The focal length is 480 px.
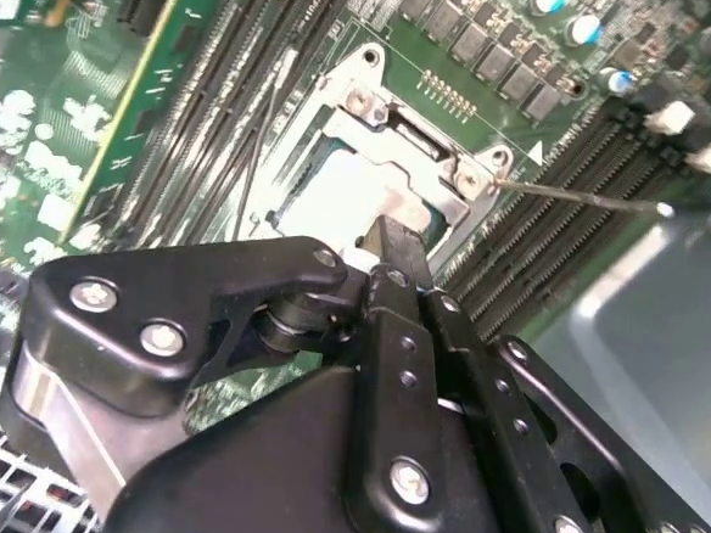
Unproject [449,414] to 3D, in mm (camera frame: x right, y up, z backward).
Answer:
(18, -28, -92)

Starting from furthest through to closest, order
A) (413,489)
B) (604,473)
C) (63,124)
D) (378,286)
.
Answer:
(63,124) → (378,286) → (604,473) → (413,489)

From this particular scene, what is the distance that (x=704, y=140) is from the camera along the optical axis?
0.492 ft

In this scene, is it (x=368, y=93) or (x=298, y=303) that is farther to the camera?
(x=368, y=93)

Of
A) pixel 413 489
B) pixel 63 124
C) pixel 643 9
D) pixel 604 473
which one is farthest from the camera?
pixel 63 124

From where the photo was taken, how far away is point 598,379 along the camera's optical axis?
16.6cm

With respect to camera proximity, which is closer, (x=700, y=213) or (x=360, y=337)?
(x=360, y=337)

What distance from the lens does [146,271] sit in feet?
0.262

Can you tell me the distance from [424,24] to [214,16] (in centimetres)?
6.7

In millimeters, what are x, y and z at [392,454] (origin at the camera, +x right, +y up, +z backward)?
(5, -25, -65)

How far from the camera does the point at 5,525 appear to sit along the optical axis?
223 millimetres

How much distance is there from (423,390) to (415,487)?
22mm

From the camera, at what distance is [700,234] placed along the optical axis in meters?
0.165

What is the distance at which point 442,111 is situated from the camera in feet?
0.548

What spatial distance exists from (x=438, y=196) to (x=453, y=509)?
0.392 ft

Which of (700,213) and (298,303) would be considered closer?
(298,303)

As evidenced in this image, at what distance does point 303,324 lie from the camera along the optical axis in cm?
11.0

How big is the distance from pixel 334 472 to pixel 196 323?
3.1 centimetres

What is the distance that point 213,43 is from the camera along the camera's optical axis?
158 mm

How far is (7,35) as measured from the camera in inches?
6.43

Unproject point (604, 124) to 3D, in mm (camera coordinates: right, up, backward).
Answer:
(86, 49, -165)
